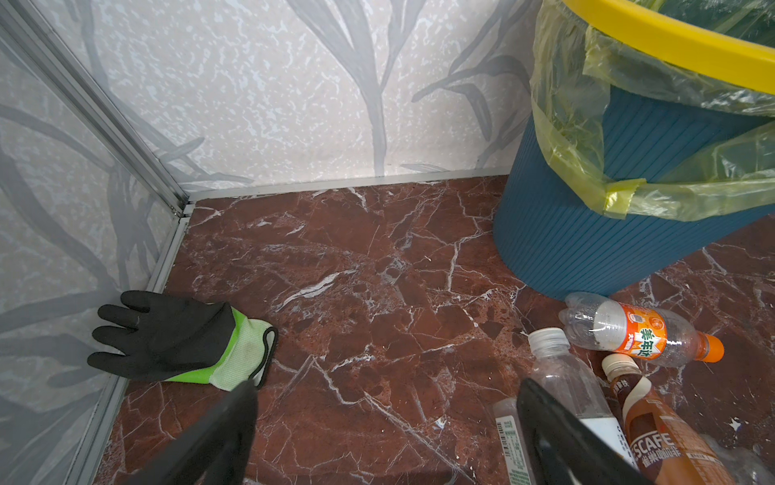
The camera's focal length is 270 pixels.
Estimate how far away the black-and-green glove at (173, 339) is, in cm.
35.5
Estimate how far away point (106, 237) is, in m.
0.40
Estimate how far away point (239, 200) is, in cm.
49.1
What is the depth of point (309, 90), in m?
0.41
